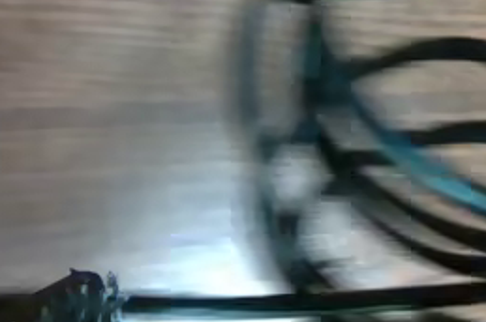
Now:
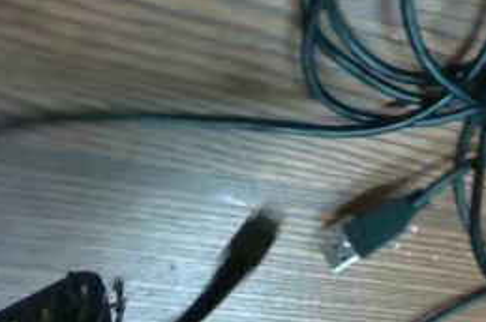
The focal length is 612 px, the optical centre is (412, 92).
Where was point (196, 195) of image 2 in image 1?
[104, 126]
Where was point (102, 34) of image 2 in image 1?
out of view
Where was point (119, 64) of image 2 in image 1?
out of view
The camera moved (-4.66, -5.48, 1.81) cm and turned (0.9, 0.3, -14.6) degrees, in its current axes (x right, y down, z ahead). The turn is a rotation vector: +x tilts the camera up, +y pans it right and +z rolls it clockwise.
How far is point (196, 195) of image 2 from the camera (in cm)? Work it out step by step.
Match in image 1: (104, 126)
Lens distortion: small
With the camera's turn undone = (104, 126) rotated by (-0.9, -0.3, 14.6) degrees = (100, 56)
Shift in y = 56 - 195 = -139 px
Pixels from centre = 56 - 92 = -36 px
Depth = (focal length * move down - pixels from centre * move ahead) / shift = (612 * (-5.48) - (-36) * 1.81) / (-139) = (-3353.76 - (-65.16)) / (-139) = -3288.6 / (-139) = 23.7 cm
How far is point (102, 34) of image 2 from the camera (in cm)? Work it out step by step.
Match in image 1: out of view, so can't triangulate
Depth by eye ~ 20.6 cm
